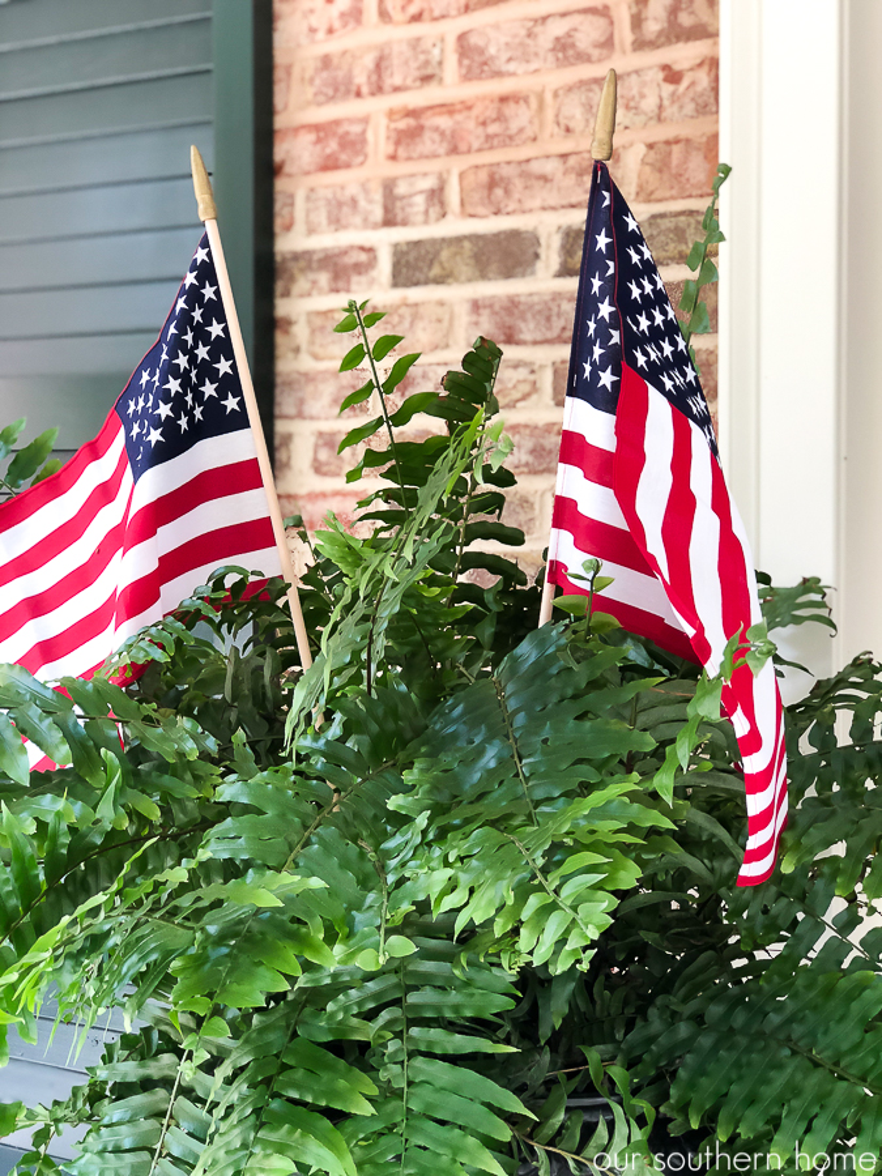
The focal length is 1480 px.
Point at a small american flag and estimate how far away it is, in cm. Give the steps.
Position in the image: (657, 497)
Edges: (595, 167), (762, 878)
Apparent span = sqrt((762 - 595)^2 + (878 - 167)^2) = 730 px
True span ≈ 49.4 cm
Distance = focal length * true span / apparent span = 1480 * 49.4 / 730 = 100.2 cm
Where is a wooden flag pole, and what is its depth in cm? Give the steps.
Position in the image: (597, 152)
Edges: (539, 626), (613, 69)
Apparent span = sqrt((613 - 539)^2 + (626 - 69)^2) = 562 px
True span ≈ 39.4 cm
Distance = focal length * true span / apparent span = 1480 * 39.4 / 562 = 103.8 cm
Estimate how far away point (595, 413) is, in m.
1.029
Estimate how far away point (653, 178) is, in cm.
150.4
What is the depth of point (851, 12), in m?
1.249
